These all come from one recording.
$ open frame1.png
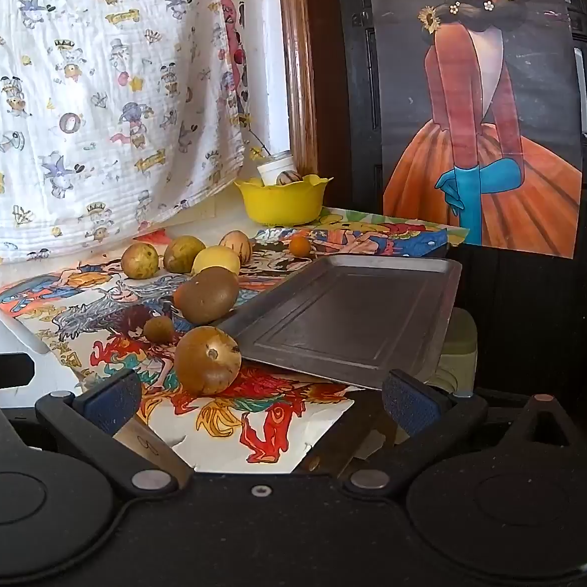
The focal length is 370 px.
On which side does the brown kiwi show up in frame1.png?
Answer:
Left
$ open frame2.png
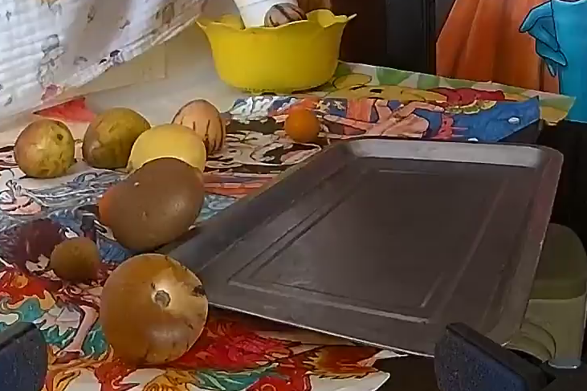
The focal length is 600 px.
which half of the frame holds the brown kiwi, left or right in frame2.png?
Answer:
Left
